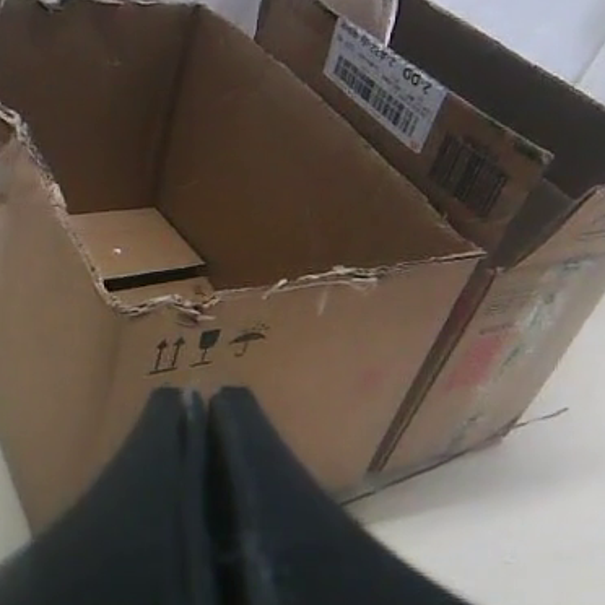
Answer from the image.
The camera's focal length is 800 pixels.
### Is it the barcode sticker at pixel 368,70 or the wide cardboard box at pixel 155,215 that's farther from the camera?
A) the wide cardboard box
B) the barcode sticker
A)

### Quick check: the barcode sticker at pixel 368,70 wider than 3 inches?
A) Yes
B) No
B)

